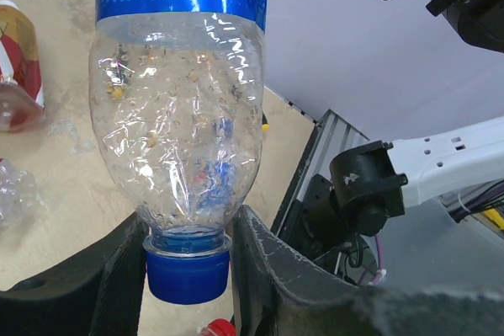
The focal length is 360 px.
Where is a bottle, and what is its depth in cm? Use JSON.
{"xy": [177, 45], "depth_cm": 10.0}
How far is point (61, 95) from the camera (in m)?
0.457
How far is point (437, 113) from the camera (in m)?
0.626
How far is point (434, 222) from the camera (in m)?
0.642
